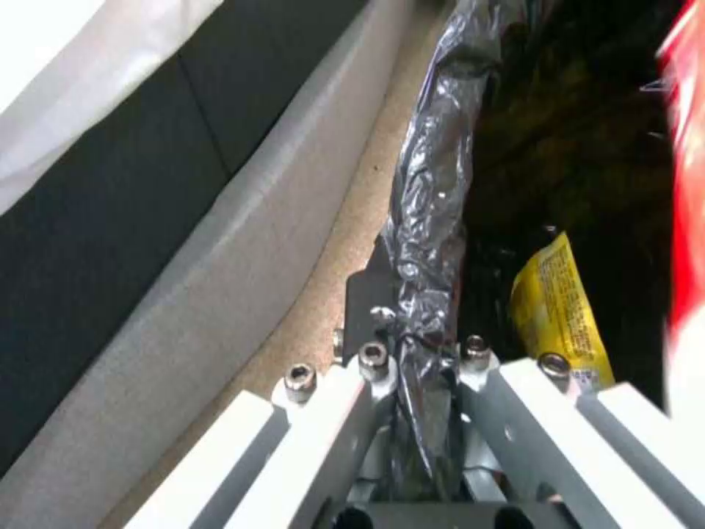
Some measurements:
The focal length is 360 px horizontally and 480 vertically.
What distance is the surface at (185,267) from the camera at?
Maybe 38.2cm.
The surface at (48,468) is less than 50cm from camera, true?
yes
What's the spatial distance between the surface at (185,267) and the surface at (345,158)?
Roughly 31.9cm in a straight line.
